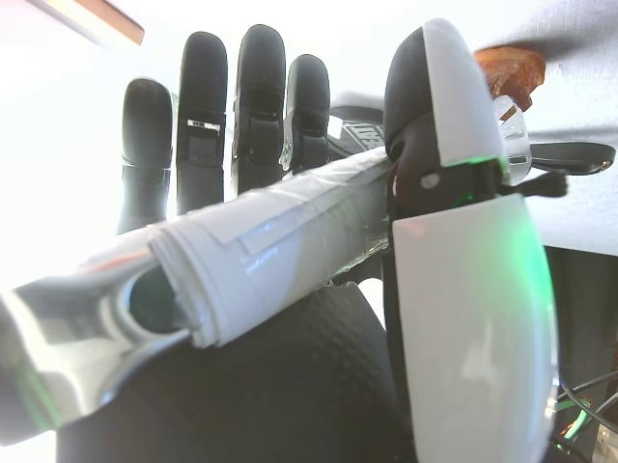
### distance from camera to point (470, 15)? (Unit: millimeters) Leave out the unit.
157

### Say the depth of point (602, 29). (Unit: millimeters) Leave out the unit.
141

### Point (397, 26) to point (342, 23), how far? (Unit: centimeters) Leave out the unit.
3.4

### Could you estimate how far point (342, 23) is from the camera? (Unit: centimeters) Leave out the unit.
18.8

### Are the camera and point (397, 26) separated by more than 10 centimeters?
yes

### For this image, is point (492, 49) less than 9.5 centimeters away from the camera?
no

